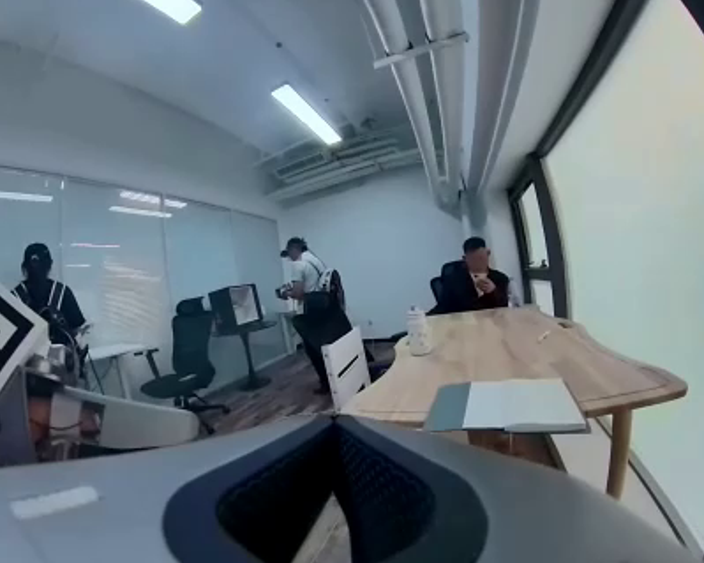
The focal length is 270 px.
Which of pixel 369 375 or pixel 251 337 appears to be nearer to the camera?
pixel 369 375

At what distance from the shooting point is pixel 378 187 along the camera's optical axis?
394.1 centimetres

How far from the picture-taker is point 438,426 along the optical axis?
457 millimetres

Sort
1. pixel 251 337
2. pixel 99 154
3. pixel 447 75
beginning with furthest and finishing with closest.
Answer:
1. pixel 251 337
2. pixel 99 154
3. pixel 447 75

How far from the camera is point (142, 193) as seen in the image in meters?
2.229

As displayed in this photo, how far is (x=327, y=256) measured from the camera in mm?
4280

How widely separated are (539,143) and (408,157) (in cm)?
218.4

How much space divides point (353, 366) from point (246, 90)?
305.8 centimetres

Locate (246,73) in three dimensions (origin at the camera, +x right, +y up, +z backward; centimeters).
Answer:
(-104.7, 213.0, -218.0)

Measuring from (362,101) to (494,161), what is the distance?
1.993 metres

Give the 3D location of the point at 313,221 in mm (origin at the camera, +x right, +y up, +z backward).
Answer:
(-645, 1010, -4361)

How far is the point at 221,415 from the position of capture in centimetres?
210.8

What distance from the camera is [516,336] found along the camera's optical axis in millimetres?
942

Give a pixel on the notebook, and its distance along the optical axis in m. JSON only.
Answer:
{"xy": [507, 405], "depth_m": 0.468}

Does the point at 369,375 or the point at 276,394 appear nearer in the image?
the point at 369,375

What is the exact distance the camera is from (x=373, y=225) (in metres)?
3.989

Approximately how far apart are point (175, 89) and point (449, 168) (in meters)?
2.935

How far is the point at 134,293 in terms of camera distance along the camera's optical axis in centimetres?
208.9
